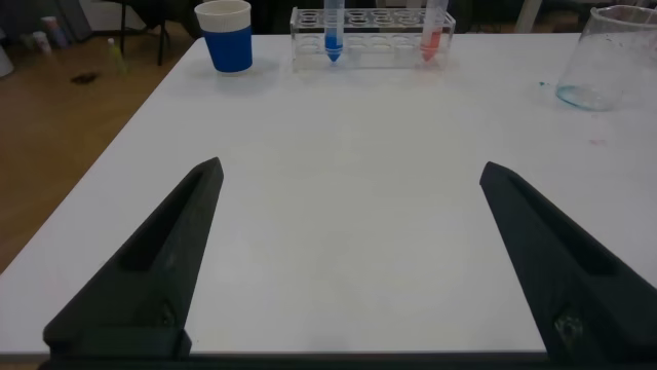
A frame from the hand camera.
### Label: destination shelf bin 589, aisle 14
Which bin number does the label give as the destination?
Bin 589

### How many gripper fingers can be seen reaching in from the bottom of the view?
There are two gripper fingers.

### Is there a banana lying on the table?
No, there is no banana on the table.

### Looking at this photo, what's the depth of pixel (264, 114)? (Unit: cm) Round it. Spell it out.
forty-two centimetres

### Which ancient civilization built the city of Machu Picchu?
Machu Picchu was built by the Inca civilization.

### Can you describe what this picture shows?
Two dark gripper fingers reach over a white table that has a blue and white cup, a clear rack with tubes of blue and red liquid, and a clear beaker-like container along its far side.

